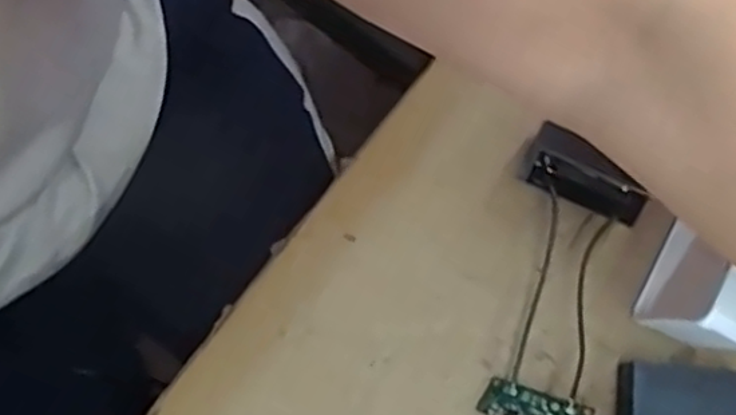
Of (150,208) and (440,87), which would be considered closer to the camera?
(440,87)

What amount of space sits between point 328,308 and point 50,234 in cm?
16.8

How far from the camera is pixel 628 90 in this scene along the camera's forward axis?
0.660 ft

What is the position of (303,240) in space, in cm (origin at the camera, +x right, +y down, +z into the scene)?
(-2.6, 1.3, 32.6)

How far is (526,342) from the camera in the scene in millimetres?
318

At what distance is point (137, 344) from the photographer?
20.10 inches

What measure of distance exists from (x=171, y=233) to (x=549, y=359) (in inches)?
11.04

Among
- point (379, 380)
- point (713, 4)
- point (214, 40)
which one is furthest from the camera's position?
point (214, 40)

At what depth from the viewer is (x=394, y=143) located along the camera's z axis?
1.102ft

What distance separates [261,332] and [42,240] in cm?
15.3

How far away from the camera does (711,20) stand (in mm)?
179

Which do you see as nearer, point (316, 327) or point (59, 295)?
point (316, 327)

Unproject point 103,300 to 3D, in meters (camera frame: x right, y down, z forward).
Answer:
(-0.161, 0.057, 0.512)

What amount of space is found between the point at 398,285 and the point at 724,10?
0.179 meters

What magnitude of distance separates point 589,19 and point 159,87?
31.7cm

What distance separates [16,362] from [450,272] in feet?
1.019

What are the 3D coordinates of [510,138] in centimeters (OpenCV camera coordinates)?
(6.0, -2.9, 33.4)

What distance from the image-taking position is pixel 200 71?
502 millimetres

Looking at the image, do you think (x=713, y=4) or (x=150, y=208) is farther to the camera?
(x=150, y=208)

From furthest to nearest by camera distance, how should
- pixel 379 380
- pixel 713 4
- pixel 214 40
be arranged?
pixel 214 40
pixel 379 380
pixel 713 4

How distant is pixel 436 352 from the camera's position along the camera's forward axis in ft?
1.040

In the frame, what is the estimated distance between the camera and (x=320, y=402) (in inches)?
12.28

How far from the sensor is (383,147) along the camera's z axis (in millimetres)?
335
